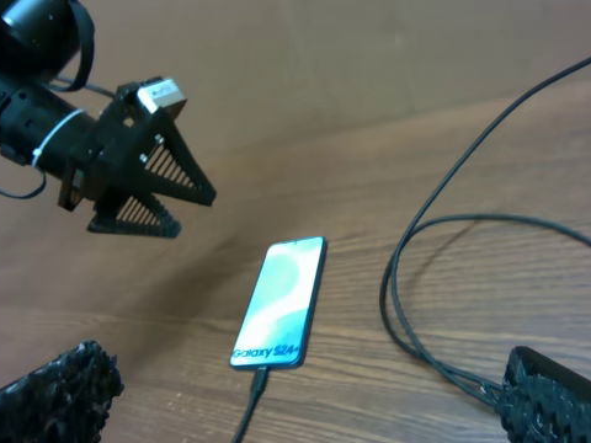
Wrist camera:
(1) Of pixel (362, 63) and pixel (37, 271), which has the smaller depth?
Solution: pixel (362, 63)
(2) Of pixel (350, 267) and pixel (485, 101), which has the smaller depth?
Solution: pixel (350, 267)
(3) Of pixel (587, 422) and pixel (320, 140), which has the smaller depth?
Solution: pixel (587, 422)
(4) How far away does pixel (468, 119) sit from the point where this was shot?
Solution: 52.4cm
